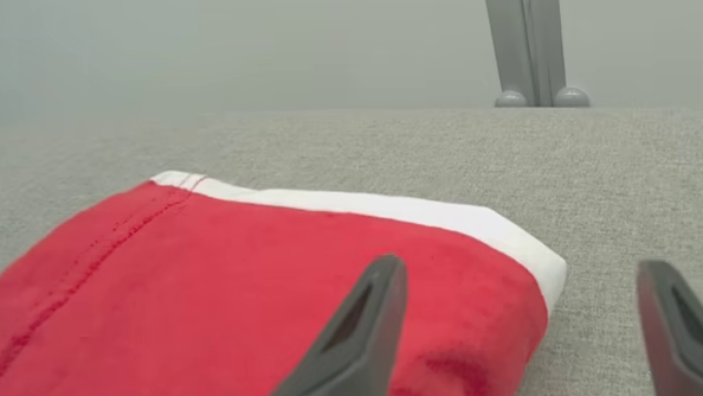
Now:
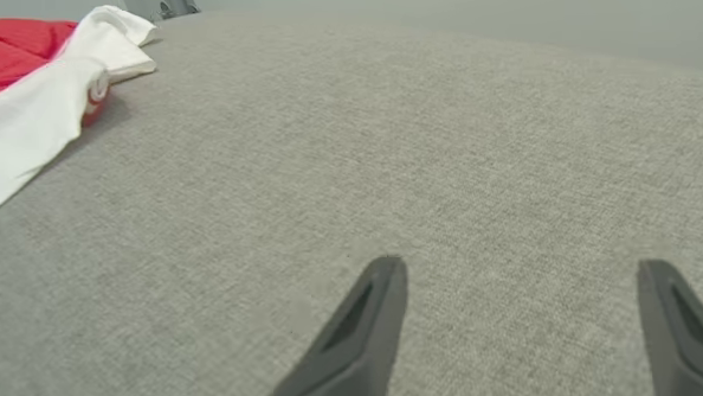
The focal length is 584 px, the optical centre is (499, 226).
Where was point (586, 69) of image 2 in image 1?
[295, 129]
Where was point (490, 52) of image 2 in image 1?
[221, 130]
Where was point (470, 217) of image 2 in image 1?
hidden
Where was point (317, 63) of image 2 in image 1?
[74, 168]
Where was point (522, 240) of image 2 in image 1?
hidden
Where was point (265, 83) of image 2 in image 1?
[30, 196]
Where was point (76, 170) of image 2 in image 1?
out of view
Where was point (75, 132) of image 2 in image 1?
out of view
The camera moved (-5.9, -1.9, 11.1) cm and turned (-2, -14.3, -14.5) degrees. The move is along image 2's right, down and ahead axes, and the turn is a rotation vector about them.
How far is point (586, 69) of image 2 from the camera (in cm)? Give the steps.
Same point in image 1: (295, 129)
Lens distortion: small
Without the rotation = (295, 129) rotated by (2, 14.3, 14.5) degrees = (477, 85)
Disparity in x = 477 − 586 = -109 px
Pixels from centre = 477 − 499 = -22 px
Depth = (focal length × move right − pixels from centre × move ahead) ÷ disparity = (584 × (-5.9) − (-22) × 11.1) ÷ (-109) = (-3445.6 − (-244.2)) ÷ (-109) = -3201.4 ÷ (-109) = 29.4 cm
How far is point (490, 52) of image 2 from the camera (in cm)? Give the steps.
Same point in image 1: (221, 130)
Lens distortion: small
Without the rotation = (221, 130) rotated by (2, 14.3, 14.5) degrees = (413, 72)
Disparity in x = 413 − 490 = -77 px
Pixels from centre = 413 − 499 = -86 px
Depth = (focal length × move right − pixels from centre × move ahead) ÷ disparity = (584 × (-5.9) − (-86) × 11.1) ÷ (-77) = (-3445.6 − (-954.6)) ÷ (-77) = -2491 ÷ (-77) = 32.4 cm
